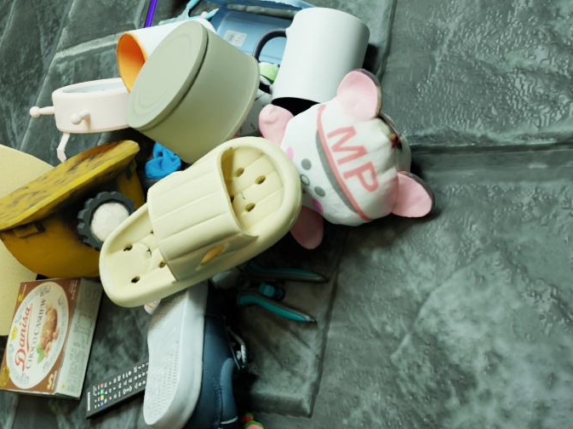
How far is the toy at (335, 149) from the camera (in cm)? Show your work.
Opposite edges: (354, 70), (398, 216)
Actual span across the line of sight ≈ 14.3 cm
Apparent span = √((398 - 354)² + (216 - 70)²) = 152 px
Focal length ≈ 780 px
Distance from the camera = focal length × actual span / apparent span = 780 × 14.3 / 152 = 73.4 cm
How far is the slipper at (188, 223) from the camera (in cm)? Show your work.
Opposite edges: (101, 281), (295, 168)
Actual span across the line of sight ≈ 21.1 cm
Apparent span = √((295 - 101)² + (281 - 168)²) = 225 px
Distance from the camera = focal length × actual span / apparent span = 780 × 21.1 / 225 = 73.1 cm
